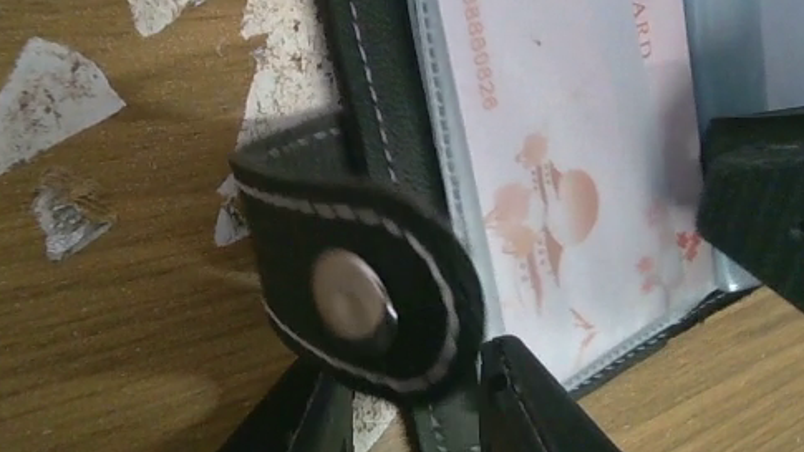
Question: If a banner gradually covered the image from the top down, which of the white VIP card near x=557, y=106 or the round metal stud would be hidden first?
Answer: the white VIP card

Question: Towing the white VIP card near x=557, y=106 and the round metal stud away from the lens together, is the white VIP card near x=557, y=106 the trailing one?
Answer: no

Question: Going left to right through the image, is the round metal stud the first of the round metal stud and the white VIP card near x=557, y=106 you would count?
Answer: yes

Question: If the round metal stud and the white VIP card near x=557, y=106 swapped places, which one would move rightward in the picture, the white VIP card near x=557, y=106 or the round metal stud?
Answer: the round metal stud

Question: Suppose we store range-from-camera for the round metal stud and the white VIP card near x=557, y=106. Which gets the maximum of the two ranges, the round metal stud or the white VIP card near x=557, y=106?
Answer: the white VIP card

